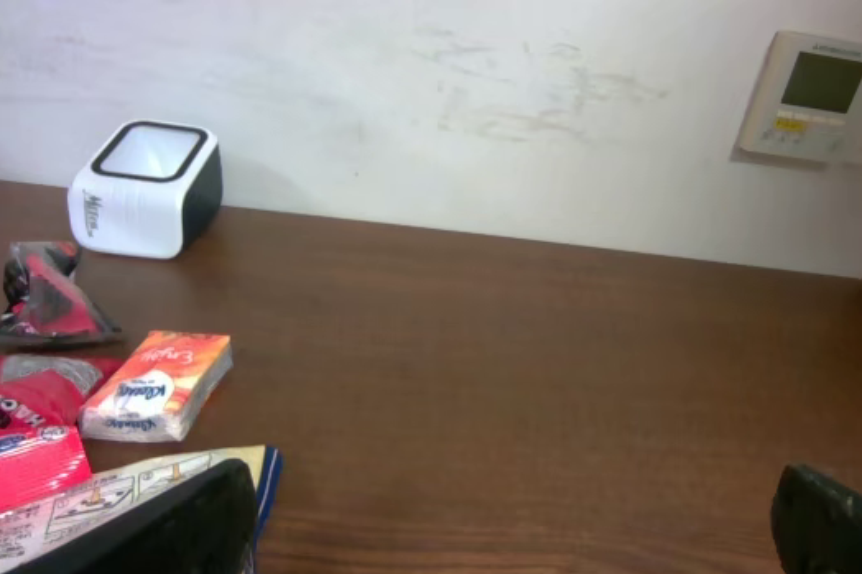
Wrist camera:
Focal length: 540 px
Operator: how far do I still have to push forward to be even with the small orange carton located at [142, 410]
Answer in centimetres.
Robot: Roughly 15.8cm.
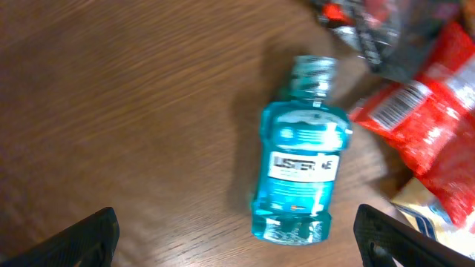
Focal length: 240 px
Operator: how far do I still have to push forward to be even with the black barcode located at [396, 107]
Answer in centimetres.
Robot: Roughly 11.6cm.
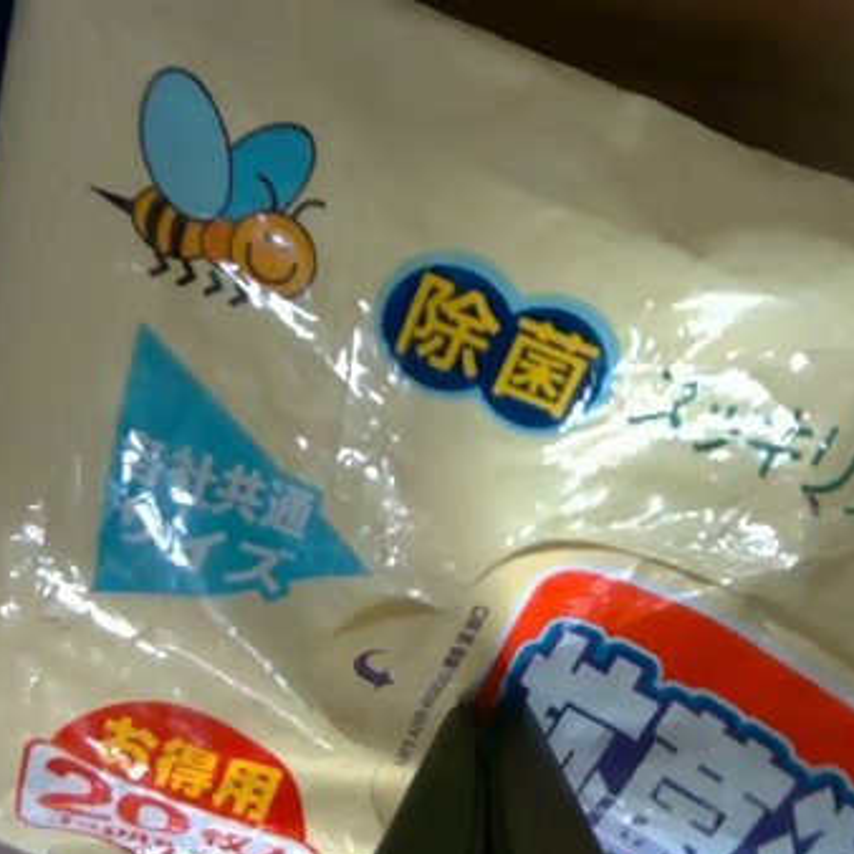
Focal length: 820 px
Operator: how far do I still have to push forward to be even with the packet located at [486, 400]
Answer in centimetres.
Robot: Roughly 1.6cm.
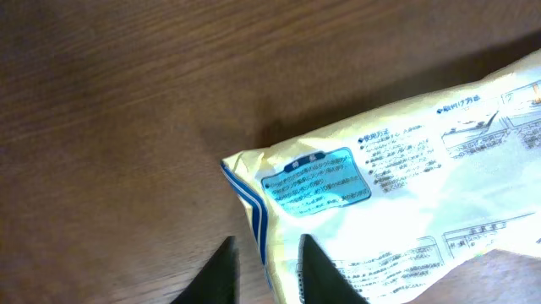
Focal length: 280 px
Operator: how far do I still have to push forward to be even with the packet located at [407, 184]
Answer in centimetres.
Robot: Roughly 6.1cm.
